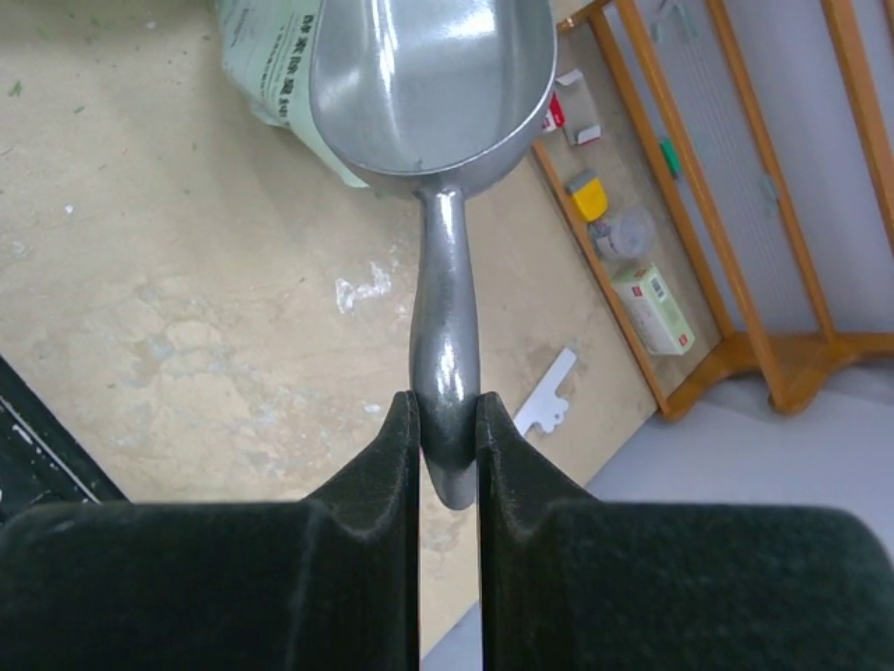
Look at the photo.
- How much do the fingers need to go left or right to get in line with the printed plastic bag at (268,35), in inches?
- Probably 4.9 inches to the left.
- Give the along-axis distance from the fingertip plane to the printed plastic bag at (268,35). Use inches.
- Something like 12.0 inches.
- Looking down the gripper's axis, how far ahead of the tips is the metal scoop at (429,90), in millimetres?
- Approx. 118 millimetres.
